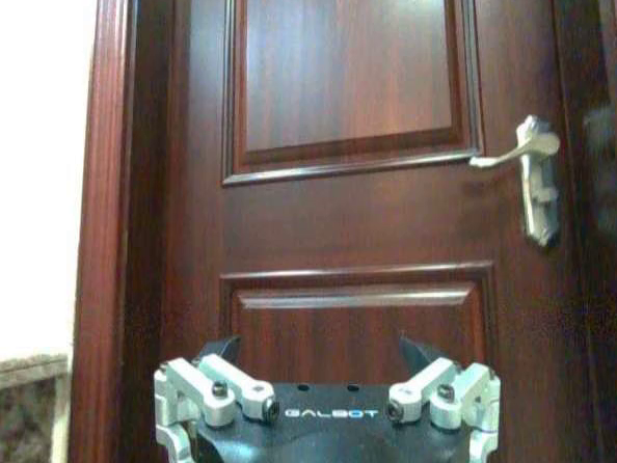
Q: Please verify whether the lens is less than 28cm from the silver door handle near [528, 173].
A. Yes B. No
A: B
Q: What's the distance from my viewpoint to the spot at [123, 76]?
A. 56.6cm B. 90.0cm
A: A
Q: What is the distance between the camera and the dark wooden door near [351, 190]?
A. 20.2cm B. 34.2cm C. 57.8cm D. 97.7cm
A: C
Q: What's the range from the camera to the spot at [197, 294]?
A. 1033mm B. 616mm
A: B
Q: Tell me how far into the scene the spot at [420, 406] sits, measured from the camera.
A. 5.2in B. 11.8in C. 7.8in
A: A
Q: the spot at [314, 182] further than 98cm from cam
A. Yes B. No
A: B
